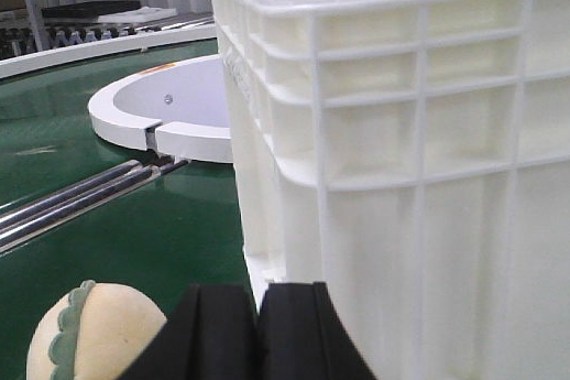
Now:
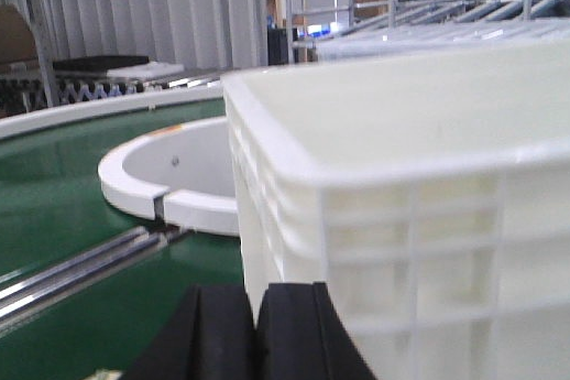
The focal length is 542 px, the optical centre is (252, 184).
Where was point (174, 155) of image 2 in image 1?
[167, 94]
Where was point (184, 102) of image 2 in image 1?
[177, 44]
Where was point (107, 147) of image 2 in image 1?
[98, 87]
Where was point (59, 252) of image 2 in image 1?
[50, 185]
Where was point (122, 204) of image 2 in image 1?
[113, 137]
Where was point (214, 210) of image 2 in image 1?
[207, 139]
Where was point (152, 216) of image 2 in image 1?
[144, 148]
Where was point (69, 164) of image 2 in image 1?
[60, 104]
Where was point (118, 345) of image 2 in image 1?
[111, 267]
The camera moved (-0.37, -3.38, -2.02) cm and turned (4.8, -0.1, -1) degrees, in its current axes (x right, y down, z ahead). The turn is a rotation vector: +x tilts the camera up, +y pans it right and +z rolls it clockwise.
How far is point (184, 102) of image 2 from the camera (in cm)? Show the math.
Same point in image 1: (177, 44)
Lens distortion: small
Without the rotation = (177, 44) rotated by (-4.8, 0.1, 1) degrees = (181, 90)
Disparity in y = 90 - 102 = -12 px
Pixels from centre = 90 - 184 = -94 px
Depth = (focal length * move down - pixels from centre * move ahead) / disparity = (542 * (-3.38) - (-94) * (-2.02)) / (-12) = (-1831.96 - 189.88) / (-12) = -2021.84 / (-12) = 168.5 cm
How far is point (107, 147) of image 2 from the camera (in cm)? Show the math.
Same point in image 1: (98, 87)
Lens distortion: small
Without the rotation = (98, 87) rotated by (-4.8, 0.1, 1) degrees = (102, 131)
Disparity in y = 131 - 147 = -16 px
Pixels from centre = 131 - 184 = -53 px
Depth = (focal length * move down - pixels from centre * move ahead) / disparity = (542 * (-3.38) - (-53) * (-2.02)) / (-16) = (-1831.96 - 107.06) / (-16) = -1939.02 / (-16) = 121.2 cm
